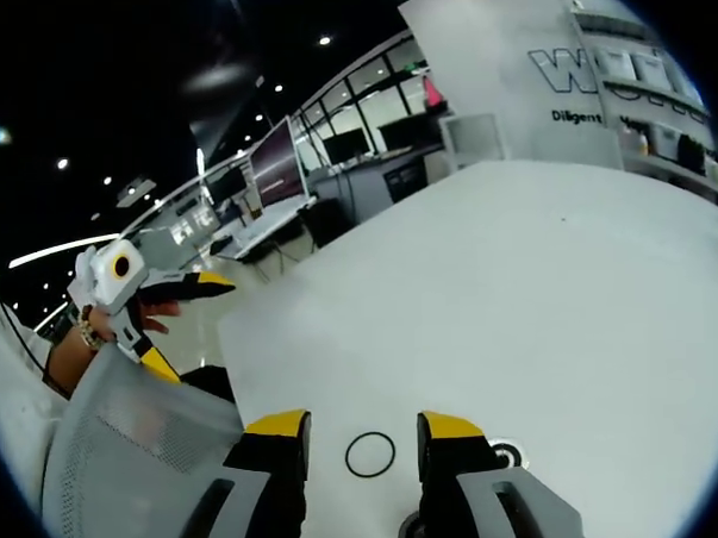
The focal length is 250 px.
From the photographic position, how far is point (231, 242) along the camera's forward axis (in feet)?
2.30

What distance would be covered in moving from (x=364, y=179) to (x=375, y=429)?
2242 millimetres

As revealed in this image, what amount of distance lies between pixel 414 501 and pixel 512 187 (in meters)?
0.71

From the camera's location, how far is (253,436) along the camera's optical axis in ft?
0.24

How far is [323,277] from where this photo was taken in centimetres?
48.8

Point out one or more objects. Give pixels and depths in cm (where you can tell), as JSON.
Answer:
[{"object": "wheel", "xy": [506, 454], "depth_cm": 11.1}, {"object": "ring", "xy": [369, 454]}]

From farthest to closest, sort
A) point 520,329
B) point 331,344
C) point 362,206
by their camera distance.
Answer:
1. point 362,206
2. point 331,344
3. point 520,329

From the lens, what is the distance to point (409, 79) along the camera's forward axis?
9.131ft

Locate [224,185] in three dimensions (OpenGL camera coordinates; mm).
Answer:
(-1874, 1210, -3031)

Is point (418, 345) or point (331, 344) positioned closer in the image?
point (418, 345)

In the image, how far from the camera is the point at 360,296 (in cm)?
38.3

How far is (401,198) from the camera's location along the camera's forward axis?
2.23 m

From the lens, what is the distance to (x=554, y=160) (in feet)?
2.60

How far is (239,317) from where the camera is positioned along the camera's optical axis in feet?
1.58

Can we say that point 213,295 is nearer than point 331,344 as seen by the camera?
Yes

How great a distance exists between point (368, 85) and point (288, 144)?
12.373 feet

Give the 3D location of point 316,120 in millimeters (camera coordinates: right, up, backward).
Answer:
(-872, 3034, -4434)

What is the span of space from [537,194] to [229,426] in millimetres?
761
